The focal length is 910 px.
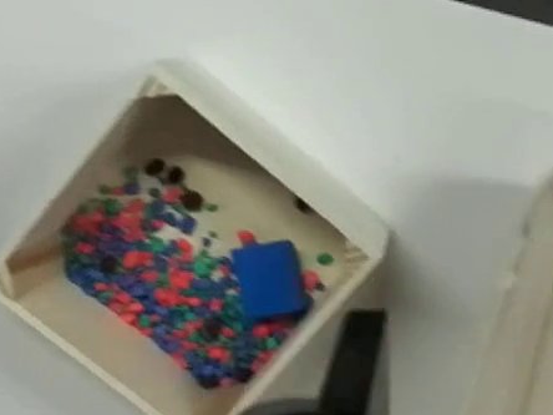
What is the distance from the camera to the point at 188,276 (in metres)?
0.50

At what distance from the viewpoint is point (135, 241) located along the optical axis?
49.9 centimetres

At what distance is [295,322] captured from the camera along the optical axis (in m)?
0.49

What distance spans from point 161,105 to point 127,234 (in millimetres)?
74

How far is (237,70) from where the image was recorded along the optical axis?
47.5 centimetres

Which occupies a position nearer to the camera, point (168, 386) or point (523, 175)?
point (523, 175)

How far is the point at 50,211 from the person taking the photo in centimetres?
46.3

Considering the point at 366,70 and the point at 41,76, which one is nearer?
the point at 366,70

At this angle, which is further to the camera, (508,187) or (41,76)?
(41,76)

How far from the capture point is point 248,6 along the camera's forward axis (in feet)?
1.53

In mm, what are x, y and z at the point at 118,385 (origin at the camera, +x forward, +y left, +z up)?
(470, 75, -88)

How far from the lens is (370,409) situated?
127mm

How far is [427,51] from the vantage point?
0.45 meters

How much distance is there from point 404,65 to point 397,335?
0.14m

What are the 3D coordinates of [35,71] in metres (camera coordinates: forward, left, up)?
(0.494, 0.117, 0.067)

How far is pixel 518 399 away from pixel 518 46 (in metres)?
0.18

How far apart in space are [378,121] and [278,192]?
64mm

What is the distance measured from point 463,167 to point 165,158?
154 millimetres

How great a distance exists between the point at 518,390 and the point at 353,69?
0.608 ft

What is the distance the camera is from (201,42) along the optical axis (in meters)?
0.47

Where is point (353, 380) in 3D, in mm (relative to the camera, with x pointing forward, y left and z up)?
(129, -11, -25)
